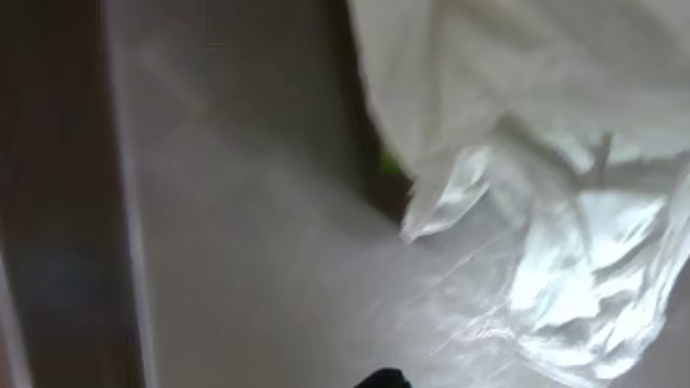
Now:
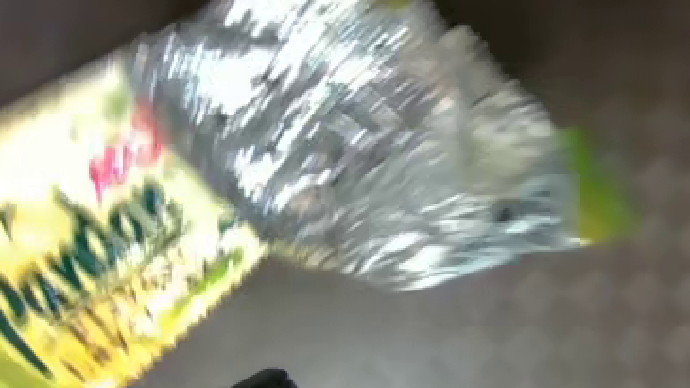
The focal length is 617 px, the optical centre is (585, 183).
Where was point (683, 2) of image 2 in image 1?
out of view
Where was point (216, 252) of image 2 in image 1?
moved
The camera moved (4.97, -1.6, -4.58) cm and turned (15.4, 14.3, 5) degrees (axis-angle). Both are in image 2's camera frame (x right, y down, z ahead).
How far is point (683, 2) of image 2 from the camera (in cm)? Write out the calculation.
In image 1: out of view, so can't triangulate
Depth by eye ≈ 18.6 cm
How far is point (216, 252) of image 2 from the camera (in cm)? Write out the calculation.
In image 1: it moved, so can't triangulate
Depth by eye ≈ 13.3 cm
